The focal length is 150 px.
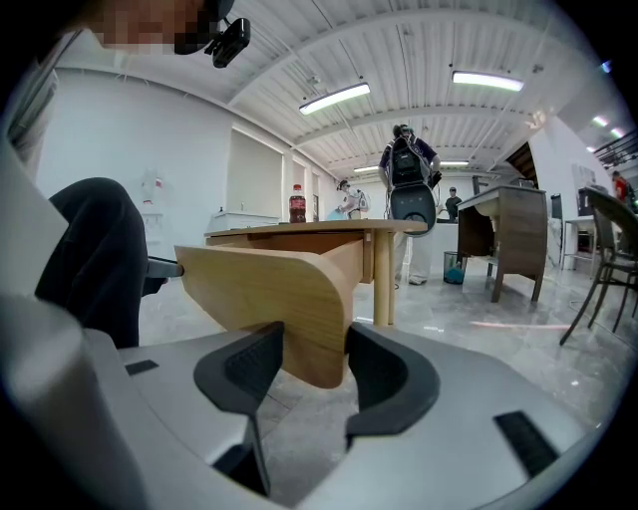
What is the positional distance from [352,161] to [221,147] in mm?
3878

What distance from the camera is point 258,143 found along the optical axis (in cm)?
279.8

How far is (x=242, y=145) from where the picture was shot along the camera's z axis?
247.1 cm

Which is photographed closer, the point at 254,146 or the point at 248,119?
the point at 248,119

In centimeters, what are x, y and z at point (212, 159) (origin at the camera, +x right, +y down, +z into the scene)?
(-170.6, -149.9, 193.6)

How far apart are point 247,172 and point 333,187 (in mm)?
3867

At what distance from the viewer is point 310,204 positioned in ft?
15.102

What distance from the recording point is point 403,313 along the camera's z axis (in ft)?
2.426

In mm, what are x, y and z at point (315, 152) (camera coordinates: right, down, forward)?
(-64, -3035, 4137)

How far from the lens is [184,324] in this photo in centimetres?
58.8

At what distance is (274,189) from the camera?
3333 millimetres

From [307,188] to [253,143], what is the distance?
6.862 ft

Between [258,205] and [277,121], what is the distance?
1953 millimetres

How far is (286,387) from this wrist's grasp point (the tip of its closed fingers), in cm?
42.4

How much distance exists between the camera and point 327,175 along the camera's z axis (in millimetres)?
5404

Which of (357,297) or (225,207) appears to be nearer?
(357,297)

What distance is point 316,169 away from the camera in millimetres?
4747

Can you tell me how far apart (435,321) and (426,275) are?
68.8 centimetres

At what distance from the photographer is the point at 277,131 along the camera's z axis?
9.310 feet

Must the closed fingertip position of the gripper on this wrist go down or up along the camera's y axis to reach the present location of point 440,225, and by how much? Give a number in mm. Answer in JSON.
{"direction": "up", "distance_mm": 392}

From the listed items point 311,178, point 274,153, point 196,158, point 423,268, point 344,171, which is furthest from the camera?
point 344,171

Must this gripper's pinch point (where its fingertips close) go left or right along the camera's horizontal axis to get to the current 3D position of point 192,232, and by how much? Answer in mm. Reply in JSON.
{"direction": "left", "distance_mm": 1800}

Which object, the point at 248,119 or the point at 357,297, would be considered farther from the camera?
the point at 248,119

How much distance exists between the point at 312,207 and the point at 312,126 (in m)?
2.338

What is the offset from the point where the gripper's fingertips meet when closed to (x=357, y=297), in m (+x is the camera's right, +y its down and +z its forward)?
(0.296, 0.280, 0.944)

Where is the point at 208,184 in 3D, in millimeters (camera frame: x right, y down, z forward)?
(-1708, -1053, 1952)

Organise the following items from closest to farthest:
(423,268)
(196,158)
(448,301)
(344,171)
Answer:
(448,301) < (423,268) < (196,158) < (344,171)
